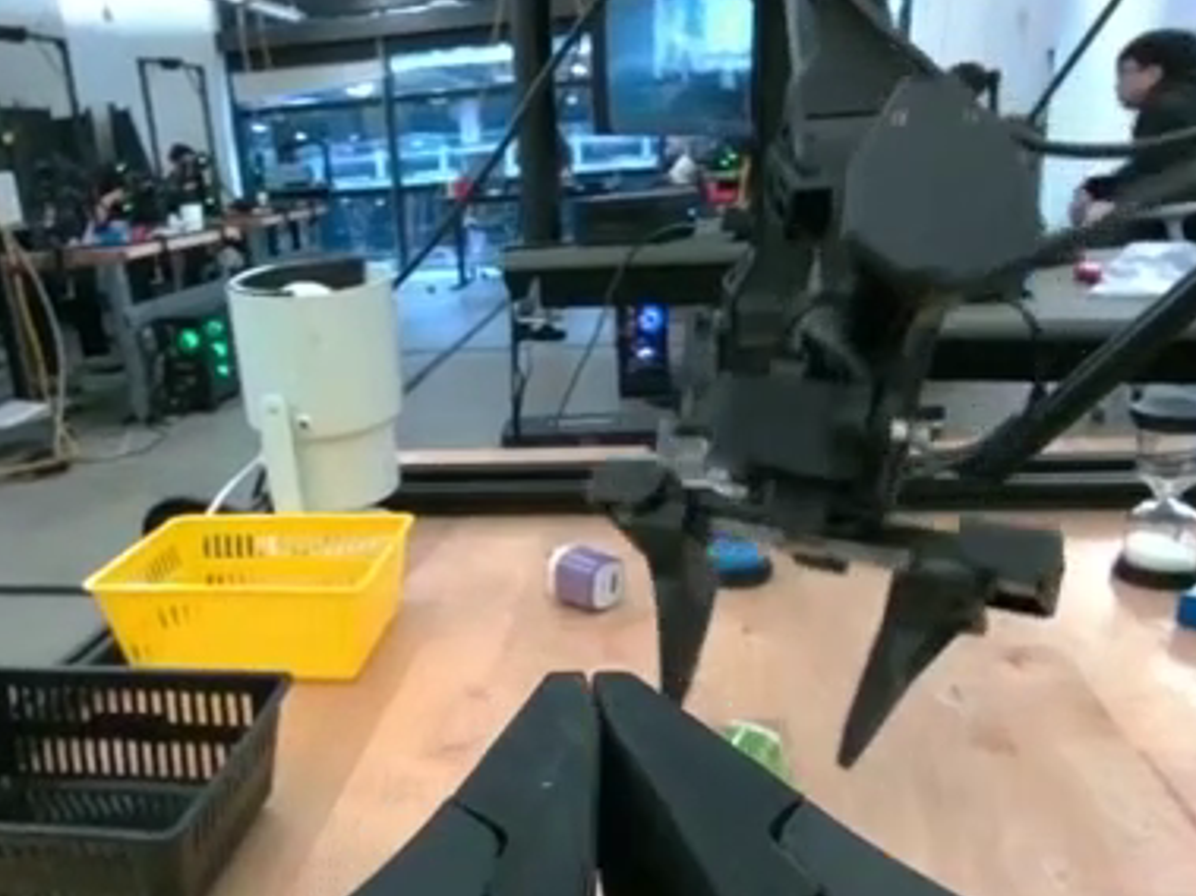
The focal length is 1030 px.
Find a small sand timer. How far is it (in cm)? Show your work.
Pixel: (1178, 418)
Opposite edges: (1163, 589), (1183, 388)
Size in pixels = √((1183 - 1163)² + (589 - 388)²) = 202 px
Actual size ≈ 10.9 cm
Depth = focal length × actual size / size in pixels = 1030 × 10.9 / 202 = 55.6 cm
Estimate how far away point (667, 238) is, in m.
1.10
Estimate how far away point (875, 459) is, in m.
0.36
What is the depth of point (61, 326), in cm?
415.1
